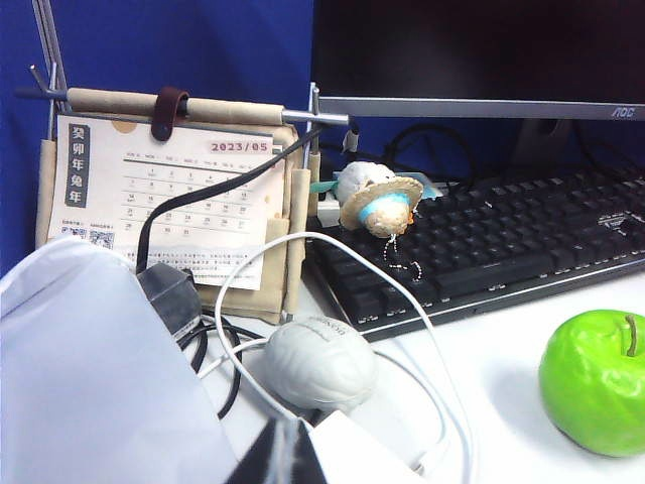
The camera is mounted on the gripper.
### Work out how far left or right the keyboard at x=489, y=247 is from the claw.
right: 0.15 m

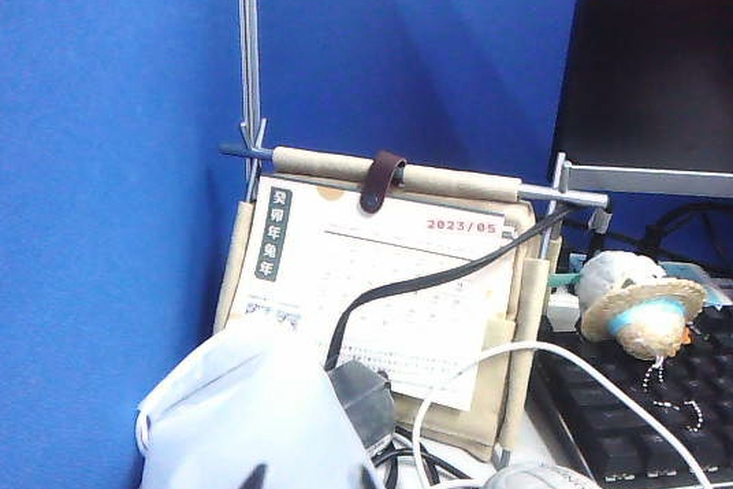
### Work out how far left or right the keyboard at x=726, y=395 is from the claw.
right: 0.22 m

